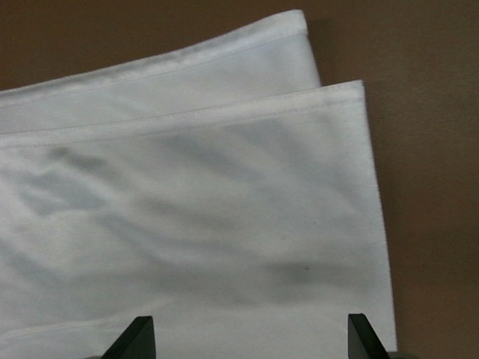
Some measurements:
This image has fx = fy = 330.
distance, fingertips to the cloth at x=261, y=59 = 14.0 centimetres
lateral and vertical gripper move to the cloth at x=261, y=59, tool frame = right by 0.4 centimetres, up by 13.5 centimetres
